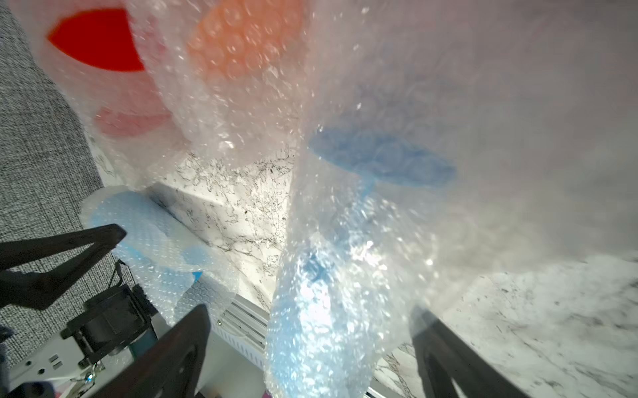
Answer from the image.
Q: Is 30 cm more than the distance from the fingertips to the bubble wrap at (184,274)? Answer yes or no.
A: yes
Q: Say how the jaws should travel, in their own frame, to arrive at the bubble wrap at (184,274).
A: 14.5 cm left, then 10.4 cm down, then 12.5 cm forward
